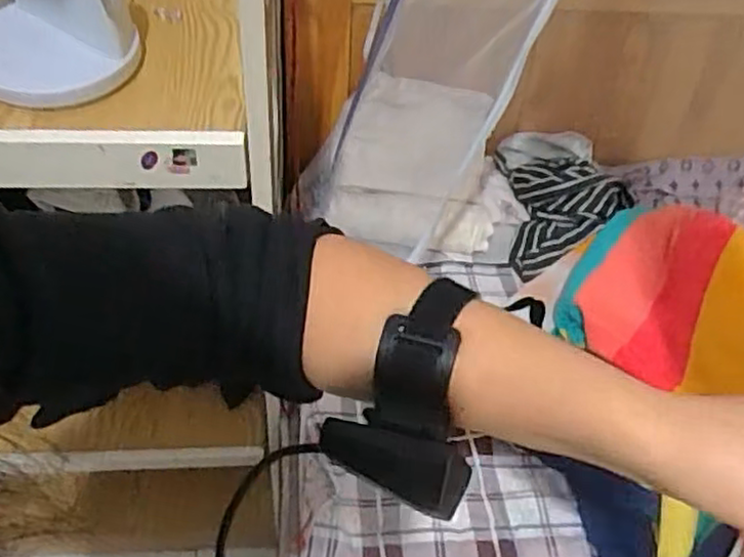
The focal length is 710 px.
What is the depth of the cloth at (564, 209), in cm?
120.6
